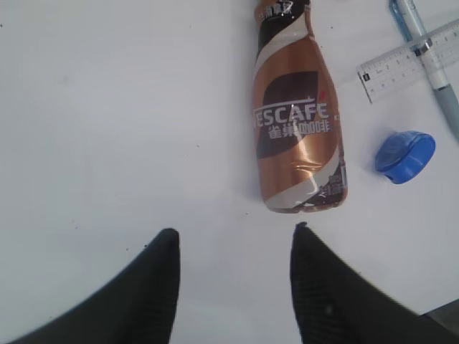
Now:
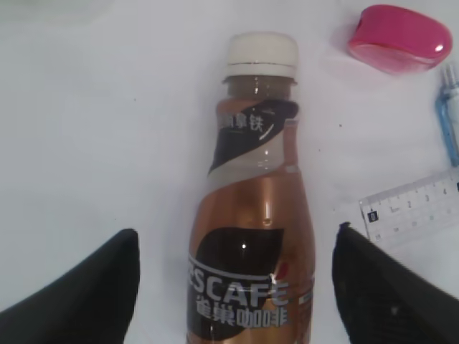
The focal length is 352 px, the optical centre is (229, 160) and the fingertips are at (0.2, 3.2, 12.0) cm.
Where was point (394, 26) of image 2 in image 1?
out of view
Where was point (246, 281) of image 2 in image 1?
[301, 104]
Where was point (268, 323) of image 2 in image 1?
[319, 130]
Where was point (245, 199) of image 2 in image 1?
[290, 56]
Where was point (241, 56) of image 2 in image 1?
out of view
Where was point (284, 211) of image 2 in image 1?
[314, 61]
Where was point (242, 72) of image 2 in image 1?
out of view
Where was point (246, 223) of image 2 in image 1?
[293, 70]
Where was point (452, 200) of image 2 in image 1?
[414, 62]
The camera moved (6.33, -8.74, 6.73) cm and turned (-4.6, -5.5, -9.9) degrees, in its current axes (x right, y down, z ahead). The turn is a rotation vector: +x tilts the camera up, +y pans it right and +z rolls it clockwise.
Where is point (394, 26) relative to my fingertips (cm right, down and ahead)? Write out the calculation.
In image 1: out of view, so can't triangulate
Depth ≈ 15.1 cm
Right of the camera = (x − centre x) × depth ÷ focal length = (394 − 229) × 15.1 ÷ 352 = 7.1 cm
Down from the camera = (y − centre y) × depth ÷ focal length = (26 − 160) × 15.1 ÷ 352 = -5.7 cm
From the fingertips = (right, down, depth) − fingertips = (7.1, -5.7, 15.1) − (0.2, 3.2, 12.0) = (6.9, -8.9, 3.1) cm
Between the fingers? no
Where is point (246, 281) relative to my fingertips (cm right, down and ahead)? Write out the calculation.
In image 1: (301, 104)
Lens distortion: small
Corrected for the turn = (301, 104) rotated by (4.6, 5.5, 9.9) degrees = (350, 90)
Disparity in y = 90 − 281 = -191 px
Pixels from centre = 90 − 160 = -70 px
Depth = (focal length × move down − pixels from centre × move ahead) ÷ disparity = (352 × (-8.74) − (-70) × 6.73) ÷ (-191) = (-3076.48 − (-471.1)) ÷ (-191) = -2605.38 ÷ (-191) = 13.6 cm
Right of the camera = (x − centre x) × depth ÷ focal length = (246 − 229) × 13.6 ÷ 352 = 0.7 cm
Down from the camera = (y − centre y) × depth ÷ focal length = (281 − 160) × 13.6 ÷ 352 = 4.7 cm
From the fingertips = (right, down, depth) − fingertips = (0.7, 4.7, 13.6) − (0.2, 3.2, 12.0) = (0.5, 1.5, 1.6) cm
Between the fingers? no
